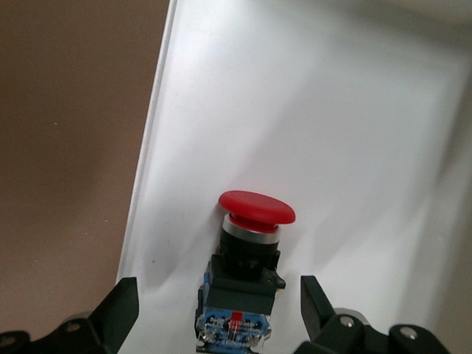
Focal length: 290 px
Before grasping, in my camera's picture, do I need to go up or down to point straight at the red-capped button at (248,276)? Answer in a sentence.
The answer is up.
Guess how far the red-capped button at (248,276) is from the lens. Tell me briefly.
Looks like 137 millimeters.
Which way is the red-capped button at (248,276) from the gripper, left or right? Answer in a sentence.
That's right.
